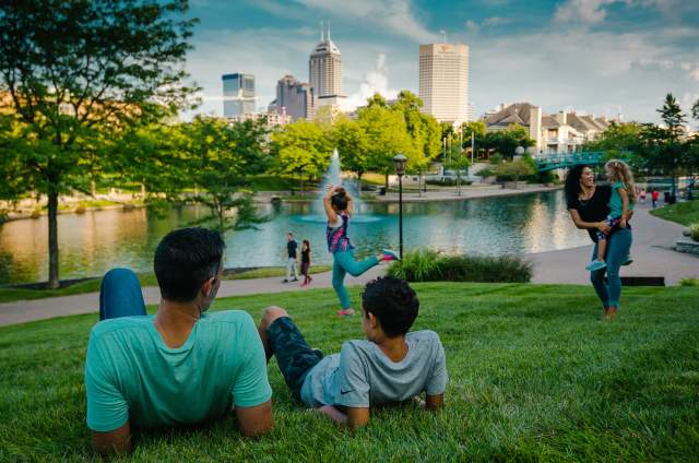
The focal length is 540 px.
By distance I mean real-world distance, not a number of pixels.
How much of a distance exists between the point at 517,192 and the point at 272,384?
65.5 meters

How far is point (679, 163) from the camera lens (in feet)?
146

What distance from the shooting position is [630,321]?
20.9 ft

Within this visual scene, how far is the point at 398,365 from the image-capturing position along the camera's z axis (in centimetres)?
280

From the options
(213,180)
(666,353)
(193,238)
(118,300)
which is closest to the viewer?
(193,238)

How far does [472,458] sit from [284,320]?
5.00ft

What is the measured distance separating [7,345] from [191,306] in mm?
8476

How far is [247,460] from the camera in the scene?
238 centimetres

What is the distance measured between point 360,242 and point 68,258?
14454mm

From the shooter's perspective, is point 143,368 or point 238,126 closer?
point 143,368

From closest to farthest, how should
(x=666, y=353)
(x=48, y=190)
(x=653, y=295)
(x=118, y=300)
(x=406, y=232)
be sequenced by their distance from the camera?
(x=118, y=300) → (x=666, y=353) → (x=653, y=295) → (x=48, y=190) → (x=406, y=232)

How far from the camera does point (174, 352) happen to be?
7.53ft

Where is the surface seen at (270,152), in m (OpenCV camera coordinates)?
(-3.72, -3.72, 25.52)

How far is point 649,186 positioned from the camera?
6438 cm

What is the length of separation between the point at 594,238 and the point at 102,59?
1661cm

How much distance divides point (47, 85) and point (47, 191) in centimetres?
371

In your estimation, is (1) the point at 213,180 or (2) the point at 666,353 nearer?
(2) the point at 666,353

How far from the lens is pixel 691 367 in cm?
352

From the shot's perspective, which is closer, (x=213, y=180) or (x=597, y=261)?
(x=597, y=261)

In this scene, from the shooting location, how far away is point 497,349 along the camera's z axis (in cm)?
484

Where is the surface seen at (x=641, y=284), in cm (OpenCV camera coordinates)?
(686, 124, 1277)

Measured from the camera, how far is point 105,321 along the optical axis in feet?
7.39

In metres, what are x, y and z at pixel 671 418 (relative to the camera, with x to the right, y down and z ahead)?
(1.45, 0.85, 2.45)
